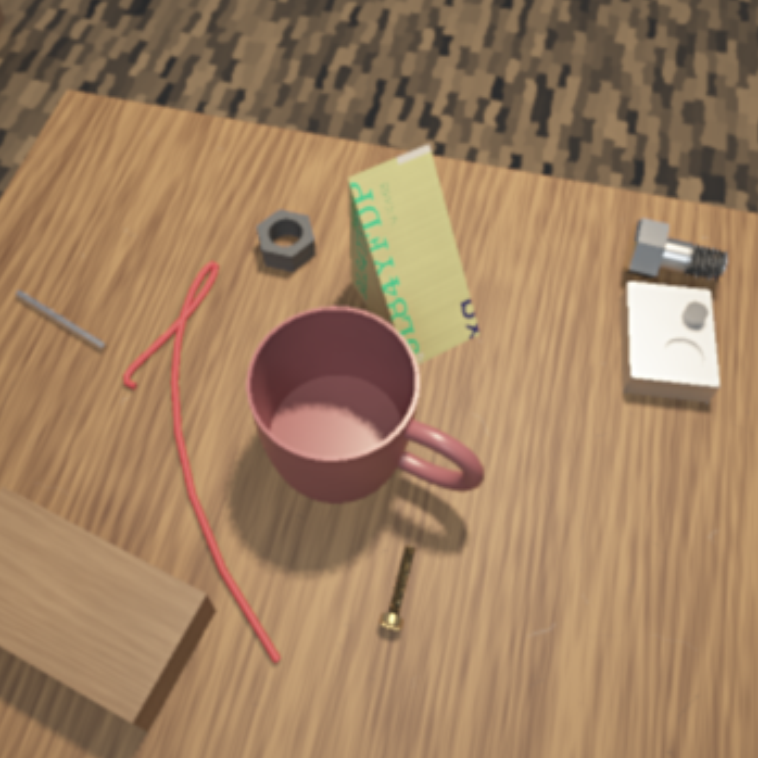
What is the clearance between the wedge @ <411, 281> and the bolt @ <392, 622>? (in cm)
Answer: 10
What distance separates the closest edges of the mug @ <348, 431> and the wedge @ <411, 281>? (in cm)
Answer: 2
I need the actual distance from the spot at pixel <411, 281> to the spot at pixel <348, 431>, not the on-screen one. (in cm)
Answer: 9
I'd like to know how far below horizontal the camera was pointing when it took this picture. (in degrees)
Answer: 62
